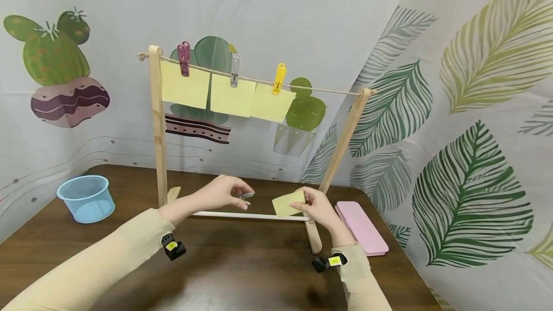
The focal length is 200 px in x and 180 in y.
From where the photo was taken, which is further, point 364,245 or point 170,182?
point 170,182

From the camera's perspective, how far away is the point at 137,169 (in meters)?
0.696

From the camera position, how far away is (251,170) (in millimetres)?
752

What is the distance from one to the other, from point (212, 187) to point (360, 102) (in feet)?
1.108

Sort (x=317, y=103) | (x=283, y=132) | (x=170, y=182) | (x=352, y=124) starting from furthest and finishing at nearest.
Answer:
1. (x=170, y=182)
2. (x=283, y=132)
3. (x=317, y=103)
4. (x=352, y=124)

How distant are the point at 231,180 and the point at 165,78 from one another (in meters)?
0.236

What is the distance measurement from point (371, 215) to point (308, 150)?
1.101 feet

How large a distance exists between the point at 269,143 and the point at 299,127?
0.379 ft

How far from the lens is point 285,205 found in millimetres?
484

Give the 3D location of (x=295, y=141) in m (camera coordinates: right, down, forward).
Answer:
(0.060, -0.051, 0.661)

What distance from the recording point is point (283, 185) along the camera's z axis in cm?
84.0

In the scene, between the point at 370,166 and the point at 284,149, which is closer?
the point at 284,149

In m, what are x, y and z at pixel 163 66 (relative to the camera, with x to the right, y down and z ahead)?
(-0.188, -0.163, 0.335)

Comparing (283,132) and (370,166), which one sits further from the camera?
(370,166)

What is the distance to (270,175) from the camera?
0.778 m

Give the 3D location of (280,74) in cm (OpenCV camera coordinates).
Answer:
(0.6, -15.3, 34.4)

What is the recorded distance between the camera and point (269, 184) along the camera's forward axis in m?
0.841

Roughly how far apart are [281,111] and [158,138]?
0.830ft

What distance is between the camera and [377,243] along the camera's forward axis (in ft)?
1.936

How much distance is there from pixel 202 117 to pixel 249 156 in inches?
8.19

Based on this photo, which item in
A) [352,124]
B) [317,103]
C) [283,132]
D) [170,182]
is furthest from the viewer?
[170,182]

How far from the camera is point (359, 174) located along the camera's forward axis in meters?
0.803

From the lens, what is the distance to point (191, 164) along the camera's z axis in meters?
0.717
